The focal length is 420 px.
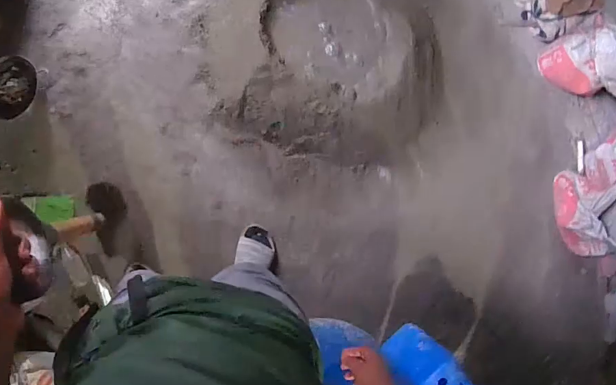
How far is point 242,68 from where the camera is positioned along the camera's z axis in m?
1.295

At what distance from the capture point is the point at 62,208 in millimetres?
1283

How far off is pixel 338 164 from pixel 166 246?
643 millimetres

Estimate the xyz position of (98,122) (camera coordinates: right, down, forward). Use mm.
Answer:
(-683, -245, 1259)

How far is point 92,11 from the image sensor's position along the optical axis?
1.234m

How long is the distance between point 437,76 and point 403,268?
2.282ft

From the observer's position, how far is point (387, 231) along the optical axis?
1.472 metres

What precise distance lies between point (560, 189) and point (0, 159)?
2.168m

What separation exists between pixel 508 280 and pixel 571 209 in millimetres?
410

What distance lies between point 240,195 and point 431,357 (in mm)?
821

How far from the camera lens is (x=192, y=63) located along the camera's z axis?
4.288 feet

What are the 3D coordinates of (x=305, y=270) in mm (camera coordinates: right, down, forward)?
(-5, 268, 1439)

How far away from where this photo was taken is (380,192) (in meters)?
1.437

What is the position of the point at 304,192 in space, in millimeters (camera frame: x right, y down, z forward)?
(-13, 0, 1397)

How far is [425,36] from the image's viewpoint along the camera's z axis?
1420 mm

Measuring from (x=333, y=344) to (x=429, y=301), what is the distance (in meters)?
0.650

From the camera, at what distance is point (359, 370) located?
0.645m

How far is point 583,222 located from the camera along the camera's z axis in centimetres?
143.2
